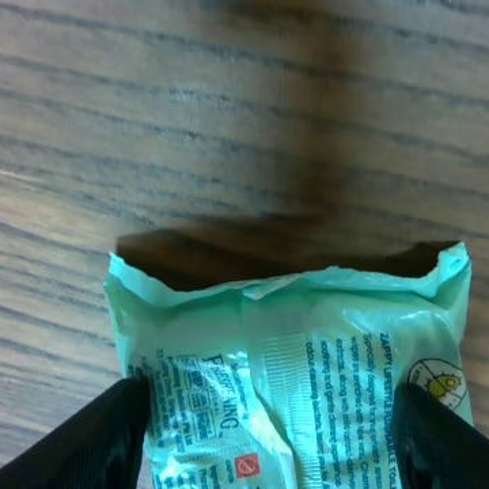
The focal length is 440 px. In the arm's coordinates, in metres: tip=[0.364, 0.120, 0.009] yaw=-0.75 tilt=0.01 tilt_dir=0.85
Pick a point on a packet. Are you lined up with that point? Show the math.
Packet: pixel (275, 357)
Spot straight below the gripper: (272, 404)
Error right in the picture ≈ 0.001 m
Error up in the picture ≈ 0.014 m
Picture right, in the arm's axes = (cos(yaw), sin(yaw)) = (cos(-0.75), sin(-0.75)) = (0.732, -0.682)
Picture up, in the arm's axes = (-sin(yaw), cos(yaw)) = (0.682, 0.732)
Move = error right × picture right + error up × picture up = 0.001 × (0.732, -0.682) + 0.014 × (0.682, 0.732) = (0.010, 0.010) m
Target = tip + move = (0.364, 0.120) + (0.010, 0.010) = (0.374, 0.130) m
Length of the move = √(0.010² + 0.010²) = 0.014 m
Lined up (within 0.02 m)? 0.014 < 0.02, so yes
